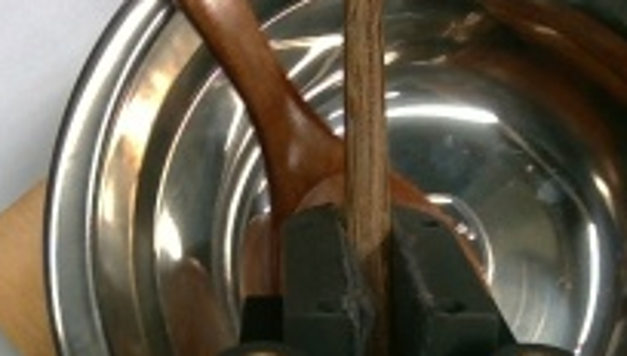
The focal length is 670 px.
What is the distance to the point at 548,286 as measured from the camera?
0.147 m

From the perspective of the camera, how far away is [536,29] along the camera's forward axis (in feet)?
0.465

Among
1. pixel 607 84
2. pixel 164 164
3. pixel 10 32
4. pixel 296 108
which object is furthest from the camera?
pixel 10 32

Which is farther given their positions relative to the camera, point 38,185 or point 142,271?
point 38,185

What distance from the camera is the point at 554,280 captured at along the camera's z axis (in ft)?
0.483

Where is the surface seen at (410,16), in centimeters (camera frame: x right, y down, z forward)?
(2.0, -3.4, 14.2)

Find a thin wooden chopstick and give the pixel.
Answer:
(361, 32)

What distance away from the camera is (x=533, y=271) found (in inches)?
5.83

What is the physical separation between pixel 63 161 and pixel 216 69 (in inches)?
1.30

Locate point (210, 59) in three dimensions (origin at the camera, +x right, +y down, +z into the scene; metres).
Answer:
(-0.018, -0.021, 0.117)

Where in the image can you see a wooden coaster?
(13, 274)

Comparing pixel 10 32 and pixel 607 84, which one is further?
pixel 10 32

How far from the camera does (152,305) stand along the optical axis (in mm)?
106

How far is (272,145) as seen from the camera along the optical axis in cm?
9.3

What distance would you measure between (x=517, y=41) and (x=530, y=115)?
1.7cm

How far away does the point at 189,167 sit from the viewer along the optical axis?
12.5cm

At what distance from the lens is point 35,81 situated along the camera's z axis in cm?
15.9

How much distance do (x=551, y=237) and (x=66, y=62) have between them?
0.395ft

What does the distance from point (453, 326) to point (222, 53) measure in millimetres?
58
